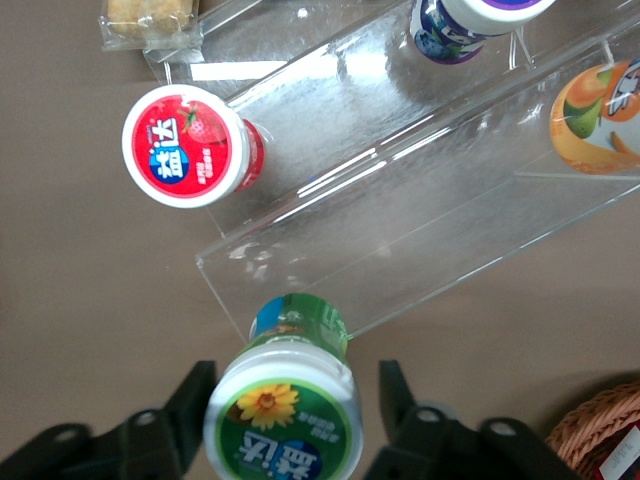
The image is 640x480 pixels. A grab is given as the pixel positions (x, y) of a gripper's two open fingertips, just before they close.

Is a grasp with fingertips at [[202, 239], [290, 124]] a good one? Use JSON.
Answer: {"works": false, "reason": "slips"}

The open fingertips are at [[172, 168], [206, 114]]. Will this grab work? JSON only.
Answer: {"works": false, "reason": "too_narrow"}

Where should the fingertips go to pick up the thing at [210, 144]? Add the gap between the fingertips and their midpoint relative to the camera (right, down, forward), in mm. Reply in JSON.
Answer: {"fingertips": [[193, 222], [214, 75]], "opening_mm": 76, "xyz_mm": [-63, -47, 201]}

